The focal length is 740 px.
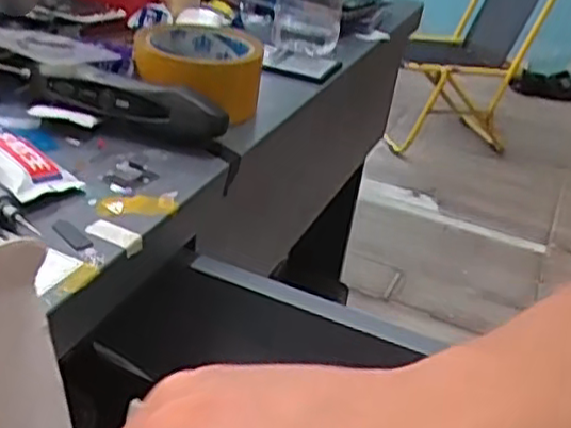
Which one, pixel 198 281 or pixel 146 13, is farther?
pixel 146 13

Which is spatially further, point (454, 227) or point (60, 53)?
point (454, 227)

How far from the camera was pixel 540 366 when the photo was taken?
0.703 feet

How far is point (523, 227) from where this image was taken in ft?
7.275

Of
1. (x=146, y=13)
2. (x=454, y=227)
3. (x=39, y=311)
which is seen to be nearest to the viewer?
(x=39, y=311)

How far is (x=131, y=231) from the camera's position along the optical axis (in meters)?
0.397

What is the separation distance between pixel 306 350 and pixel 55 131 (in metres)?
0.220

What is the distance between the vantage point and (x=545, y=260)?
1.941 metres

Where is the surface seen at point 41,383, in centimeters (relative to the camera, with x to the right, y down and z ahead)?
(-7.9, 5.5, 23.5)

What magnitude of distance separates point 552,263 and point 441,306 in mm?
446

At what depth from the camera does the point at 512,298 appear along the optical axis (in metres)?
1.725

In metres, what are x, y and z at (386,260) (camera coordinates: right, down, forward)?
(0.254, 0.117, 1.878)

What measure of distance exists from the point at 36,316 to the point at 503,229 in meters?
2.015

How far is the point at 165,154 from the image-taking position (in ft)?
1.589

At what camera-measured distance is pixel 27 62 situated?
513 mm

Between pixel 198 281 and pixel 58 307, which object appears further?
pixel 198 281

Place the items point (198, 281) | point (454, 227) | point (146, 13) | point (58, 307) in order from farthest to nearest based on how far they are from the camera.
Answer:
point (454, 227), point (146, 13), point (198, 281), point (58, 307)

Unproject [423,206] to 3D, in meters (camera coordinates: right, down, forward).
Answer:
(0.401, -0.023, 2.172)

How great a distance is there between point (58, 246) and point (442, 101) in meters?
2.513

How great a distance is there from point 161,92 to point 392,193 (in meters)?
1.861

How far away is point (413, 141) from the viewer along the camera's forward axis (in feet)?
8.792

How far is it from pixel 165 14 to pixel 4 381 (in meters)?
0.556

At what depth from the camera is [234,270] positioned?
466 millimetres
